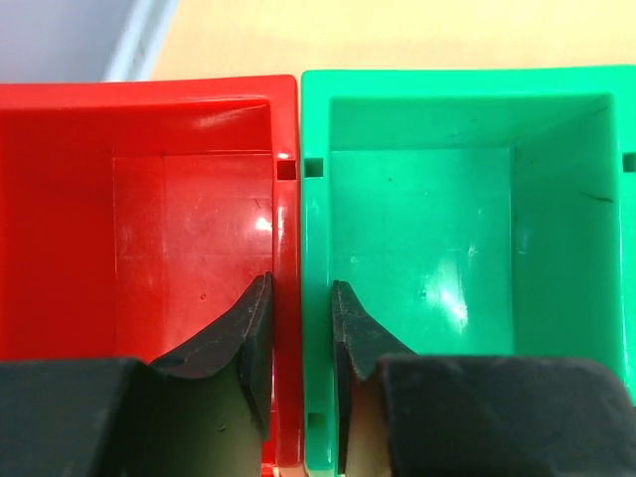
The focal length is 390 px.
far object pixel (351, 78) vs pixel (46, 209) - Pixel (46, 209).
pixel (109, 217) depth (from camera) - 8 inches.
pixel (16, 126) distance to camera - 6 inches.
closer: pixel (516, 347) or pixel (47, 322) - Pixel (47, 322).
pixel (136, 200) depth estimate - 8 inches.
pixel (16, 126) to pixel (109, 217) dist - 3 inches.
